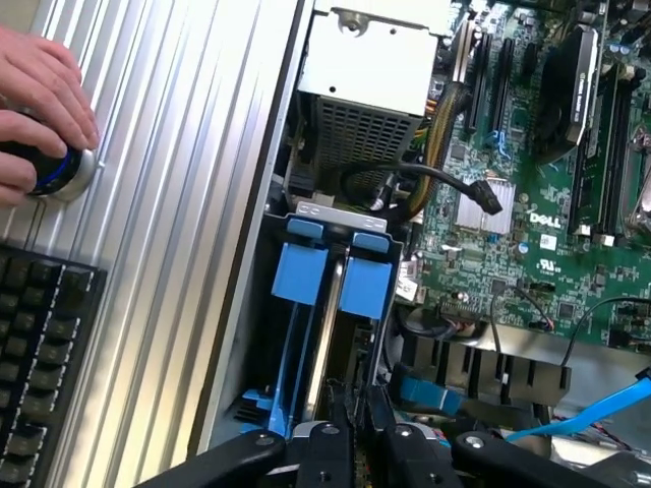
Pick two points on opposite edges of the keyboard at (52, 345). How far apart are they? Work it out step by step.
Physical size ≈ 16.1 cm
Opposite edges: (52, 258), (52, 459)
Apparent size = 459 − 258 = 201 px
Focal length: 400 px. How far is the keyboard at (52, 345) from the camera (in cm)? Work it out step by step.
Distance = focal length × physical size ÷ apparent size = 400 × 16.1 ÷ 201 = 32.0 cm
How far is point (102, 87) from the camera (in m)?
0.371
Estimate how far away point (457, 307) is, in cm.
32.4
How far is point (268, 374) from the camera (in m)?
0.224
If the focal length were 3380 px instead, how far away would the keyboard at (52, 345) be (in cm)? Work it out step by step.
Distance = focal length × physical size ÷ apparent size = 3380 × 16.1 ÷ 201 = 270.7 cm
